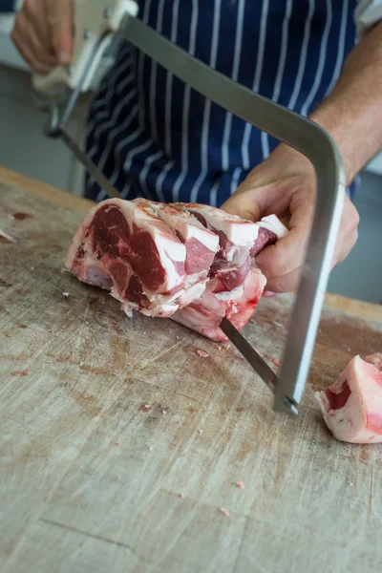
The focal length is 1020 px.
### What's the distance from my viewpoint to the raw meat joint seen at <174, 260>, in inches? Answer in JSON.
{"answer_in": 32.9}

